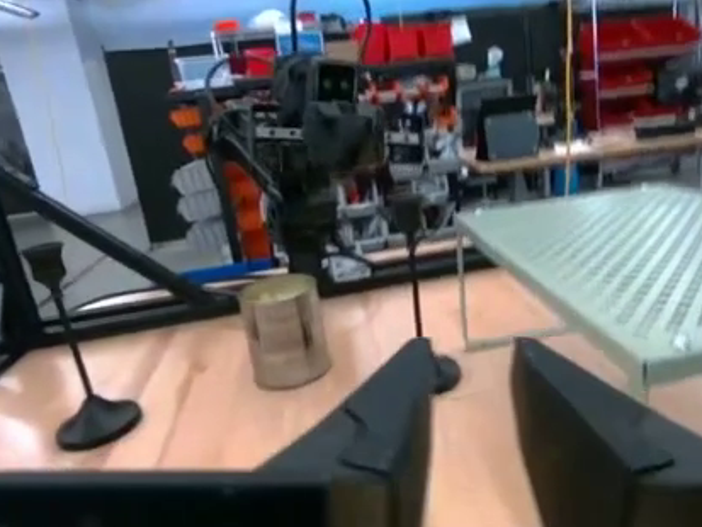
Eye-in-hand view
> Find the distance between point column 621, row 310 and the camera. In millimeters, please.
It's 257mm away.
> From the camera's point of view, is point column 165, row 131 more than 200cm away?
yes
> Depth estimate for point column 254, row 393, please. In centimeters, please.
The depth is 53.3cm.
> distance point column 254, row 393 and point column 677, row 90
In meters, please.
Straight line: 4.068m.
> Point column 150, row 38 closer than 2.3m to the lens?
no
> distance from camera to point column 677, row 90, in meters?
Roughly 3.576m from the viewpoint.
